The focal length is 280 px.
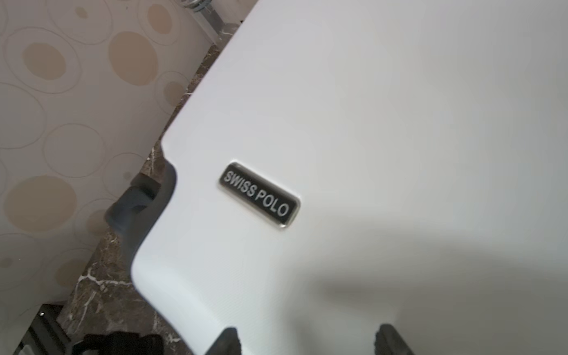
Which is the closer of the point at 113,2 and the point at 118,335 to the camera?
the point at 118,335

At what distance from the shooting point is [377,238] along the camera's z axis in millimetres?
114

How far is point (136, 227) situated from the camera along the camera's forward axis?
0.630ft

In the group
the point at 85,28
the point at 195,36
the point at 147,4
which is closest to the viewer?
the point at 85,28

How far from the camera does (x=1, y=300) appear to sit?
1.829 ft

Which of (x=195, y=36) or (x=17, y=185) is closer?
(x=17, y=185)

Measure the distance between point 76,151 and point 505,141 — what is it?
719 mm

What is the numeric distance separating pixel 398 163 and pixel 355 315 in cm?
6.4

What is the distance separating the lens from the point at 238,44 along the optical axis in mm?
223

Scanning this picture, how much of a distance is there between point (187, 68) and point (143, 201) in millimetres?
629

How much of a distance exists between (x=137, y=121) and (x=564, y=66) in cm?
74.6

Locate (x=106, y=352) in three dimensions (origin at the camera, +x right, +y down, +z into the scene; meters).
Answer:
(-0.130, 0.121, 0.213)

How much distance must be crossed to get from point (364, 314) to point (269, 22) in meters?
0.201

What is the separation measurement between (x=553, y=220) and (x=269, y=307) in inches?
4.52

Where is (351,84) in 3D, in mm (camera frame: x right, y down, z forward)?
(38, -49, 153)

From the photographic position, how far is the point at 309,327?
11.6 centimetres

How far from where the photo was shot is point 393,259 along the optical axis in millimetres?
108

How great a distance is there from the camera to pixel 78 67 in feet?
1.915

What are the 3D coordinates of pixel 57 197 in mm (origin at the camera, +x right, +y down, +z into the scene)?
(-452, 38, 595)

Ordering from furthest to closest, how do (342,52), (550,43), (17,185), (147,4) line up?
1. (147,4)
2. (17,185)
3. (342,52)
4. (550,43)

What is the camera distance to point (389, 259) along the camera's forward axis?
10.9 cm

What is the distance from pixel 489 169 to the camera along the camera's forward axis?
0.333ft

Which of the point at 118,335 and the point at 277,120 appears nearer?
the point at 277,120
